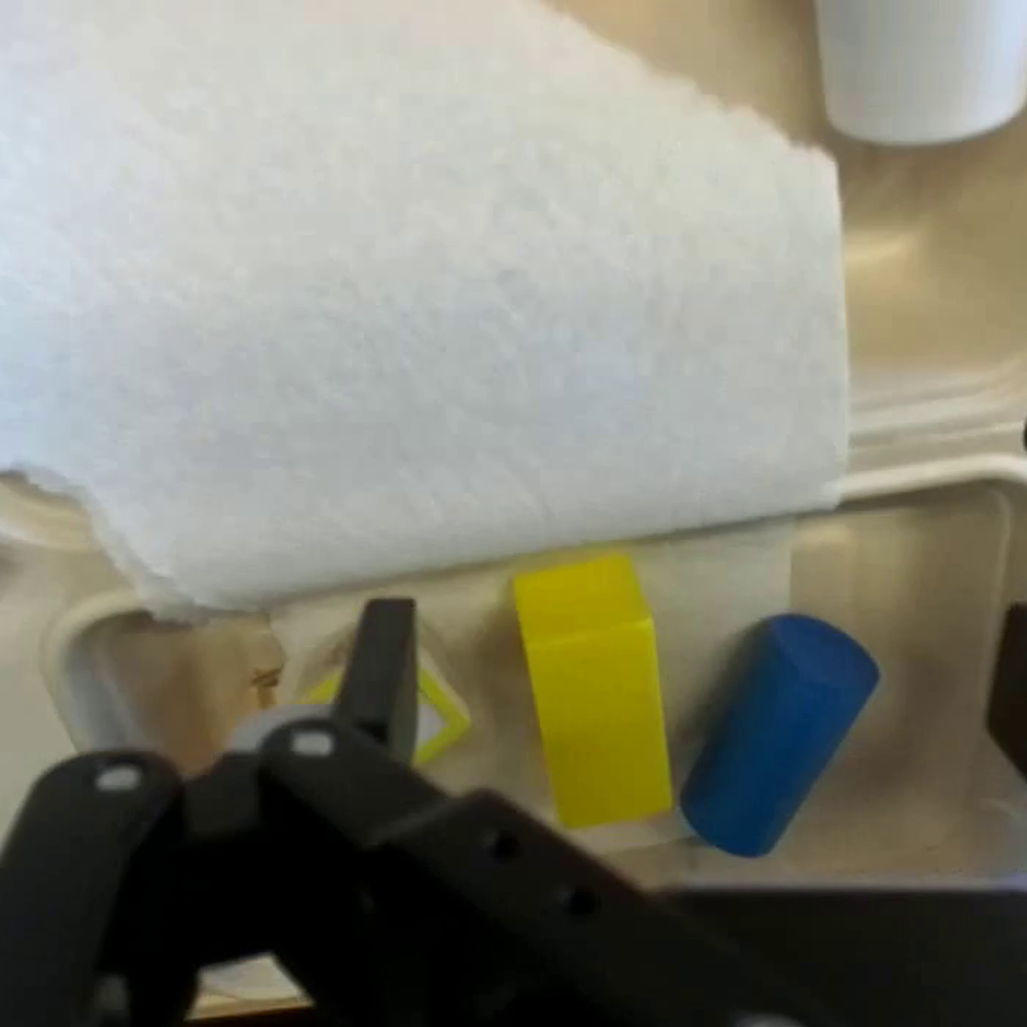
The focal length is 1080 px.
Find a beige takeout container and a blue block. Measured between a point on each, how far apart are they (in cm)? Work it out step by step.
Beige takeout container: pixel (1001, 477), depth ≈ 23.0 cm
Blue block: pixel (778, 734), depth ≈ 26.3 cm
Difference across the image ≈ 7.3 cm
Depth difference = 26.3 − 23.0 = 3.3 cm
Distance = √(difference across the image² + depth difference²) = √(7.3² + 3.3²) = 8.0 cm
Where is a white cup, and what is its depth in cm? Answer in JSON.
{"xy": [926, 65], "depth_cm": 18.9}
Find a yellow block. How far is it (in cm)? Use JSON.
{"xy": [596, 703], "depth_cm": 25.0}
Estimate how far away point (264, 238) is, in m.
0.209
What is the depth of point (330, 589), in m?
0.230
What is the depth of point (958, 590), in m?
0.269
